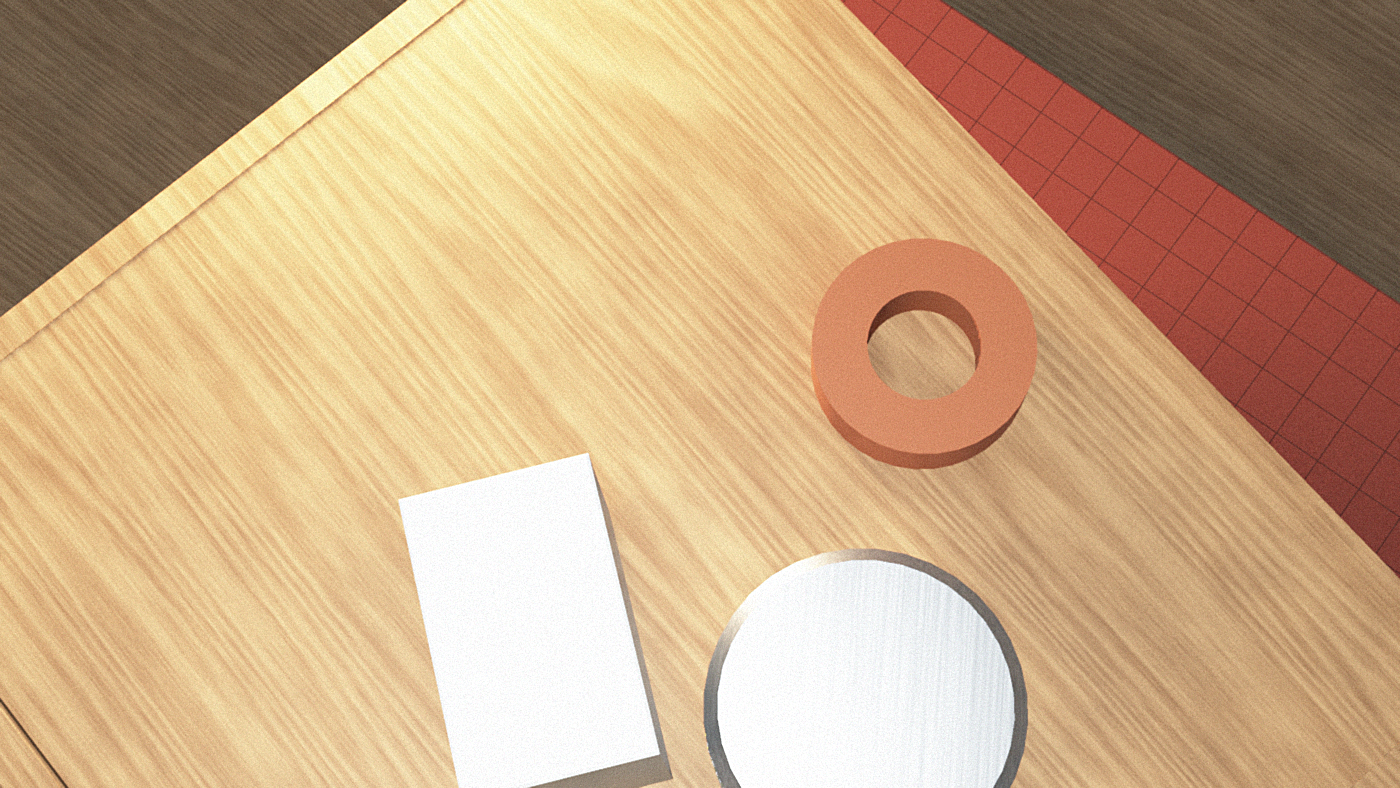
How far is the point at (740, 165) from me, looking through this camera? Use centimetres. A rough figure will do. Don't use digits.
sixty-two centimetres
Which one's nearer, the point at (213, 97) or the box @ (534, 632)?
the box @ (534, 632)
Depth check: which is nearer the camera, the point at (1313, 468) or the point at (263, 264)?
the point at (263, 264)
I'm checking: the point at (1071, 375) further than 79 centimetres from the camera? (yes/no)
no
Compute the depth of the point at (858, 655) in camera coordinates. Use centimetres. A rough figure will do. Don't use digits.
fifty-five centimetres
